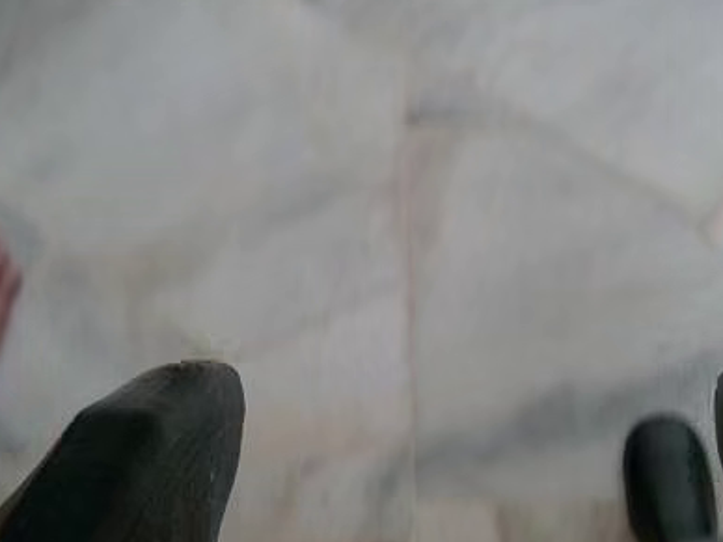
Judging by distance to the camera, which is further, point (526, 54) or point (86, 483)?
point (526, 54)

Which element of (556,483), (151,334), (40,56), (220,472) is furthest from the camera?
(40,56)

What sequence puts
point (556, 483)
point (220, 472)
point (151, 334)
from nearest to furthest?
point (220, 472) → point (556, 483) → point (151, 334)

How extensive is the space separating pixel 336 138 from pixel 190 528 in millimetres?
664

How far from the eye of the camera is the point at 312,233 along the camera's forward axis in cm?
72.1

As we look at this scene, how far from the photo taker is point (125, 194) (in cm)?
81.8

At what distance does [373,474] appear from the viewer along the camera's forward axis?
0.676 meters

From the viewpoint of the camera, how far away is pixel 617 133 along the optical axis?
0.663m

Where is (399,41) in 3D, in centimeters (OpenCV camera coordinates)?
(3.6, -20.9, 72.3)

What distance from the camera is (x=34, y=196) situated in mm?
856

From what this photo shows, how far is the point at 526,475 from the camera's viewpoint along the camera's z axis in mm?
645

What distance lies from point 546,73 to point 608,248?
16.7cm

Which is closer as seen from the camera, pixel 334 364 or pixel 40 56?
pixel 334 364

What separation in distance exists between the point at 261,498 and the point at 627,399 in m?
0.342

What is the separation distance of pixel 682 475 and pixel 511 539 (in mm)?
157

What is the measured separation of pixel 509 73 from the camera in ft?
2.275

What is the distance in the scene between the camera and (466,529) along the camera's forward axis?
25.66 inches

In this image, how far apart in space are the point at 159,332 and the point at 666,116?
1.676 ft

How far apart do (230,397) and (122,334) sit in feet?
2.332

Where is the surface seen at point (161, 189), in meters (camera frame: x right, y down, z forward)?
(-0.201, -0.080, 0.800)

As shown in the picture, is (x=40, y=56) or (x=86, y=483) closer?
(x=86, y=483)

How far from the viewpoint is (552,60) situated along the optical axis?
686mm

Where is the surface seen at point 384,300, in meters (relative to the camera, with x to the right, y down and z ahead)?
(0.022, 0.029, 0.694)
